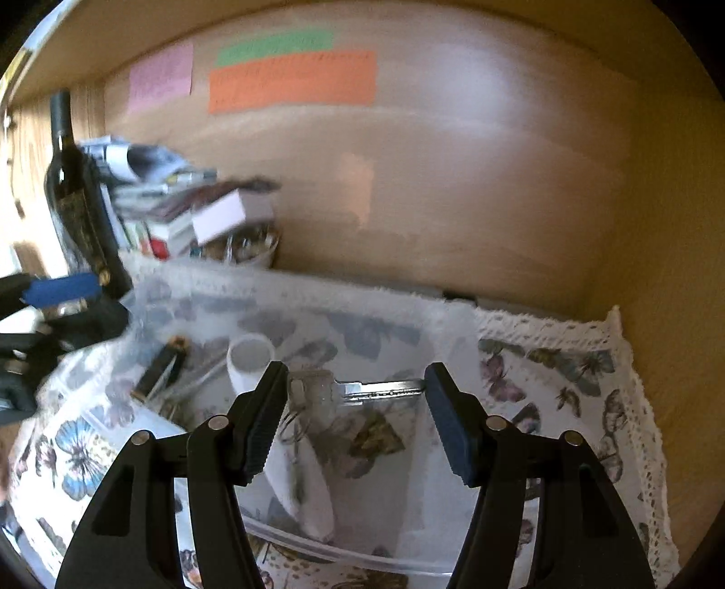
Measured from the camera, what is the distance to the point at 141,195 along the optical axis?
21.9 centimetres

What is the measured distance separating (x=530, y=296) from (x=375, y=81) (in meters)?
0.314

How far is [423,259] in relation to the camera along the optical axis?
32.2cm

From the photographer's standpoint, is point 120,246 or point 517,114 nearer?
point 517,114

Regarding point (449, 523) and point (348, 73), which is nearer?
point (449, 523)

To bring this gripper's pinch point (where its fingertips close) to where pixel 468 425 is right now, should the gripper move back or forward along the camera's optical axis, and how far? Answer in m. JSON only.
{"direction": "back", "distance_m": 0.058}

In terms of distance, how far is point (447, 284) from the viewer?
0.335m

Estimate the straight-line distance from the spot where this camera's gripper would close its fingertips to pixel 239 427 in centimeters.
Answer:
6.7

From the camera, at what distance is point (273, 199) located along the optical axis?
0.313m

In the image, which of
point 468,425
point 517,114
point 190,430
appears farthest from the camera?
point 517,114

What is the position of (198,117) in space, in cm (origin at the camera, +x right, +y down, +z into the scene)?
(-20.2, -23.5, 25.7)

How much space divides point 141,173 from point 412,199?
1.037 feet

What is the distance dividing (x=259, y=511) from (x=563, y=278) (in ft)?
1.295

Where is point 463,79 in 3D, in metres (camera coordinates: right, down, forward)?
(0.104, -0.216, 0.194)

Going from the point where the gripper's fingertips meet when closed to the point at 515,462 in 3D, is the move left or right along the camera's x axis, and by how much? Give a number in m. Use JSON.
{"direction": "right", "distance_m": 0.041}

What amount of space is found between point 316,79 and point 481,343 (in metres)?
0.316

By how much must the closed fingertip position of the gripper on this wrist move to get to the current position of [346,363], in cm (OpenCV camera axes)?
(-0.9, 1.5, 9.8)

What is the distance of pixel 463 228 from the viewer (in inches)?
11.41

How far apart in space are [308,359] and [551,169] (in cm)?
31.3

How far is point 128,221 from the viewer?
22.6 centimetres

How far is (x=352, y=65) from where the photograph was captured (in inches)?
8.13

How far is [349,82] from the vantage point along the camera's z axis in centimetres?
21.9

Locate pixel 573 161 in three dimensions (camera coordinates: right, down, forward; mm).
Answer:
(236, -152, 206)

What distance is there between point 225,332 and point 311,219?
0.165m

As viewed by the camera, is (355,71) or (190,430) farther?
(355,71)

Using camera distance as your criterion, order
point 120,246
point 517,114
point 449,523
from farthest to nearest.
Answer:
1. point 120,246
2. point 517,114
3. point 449,523

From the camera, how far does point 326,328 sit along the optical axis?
257 millimetres
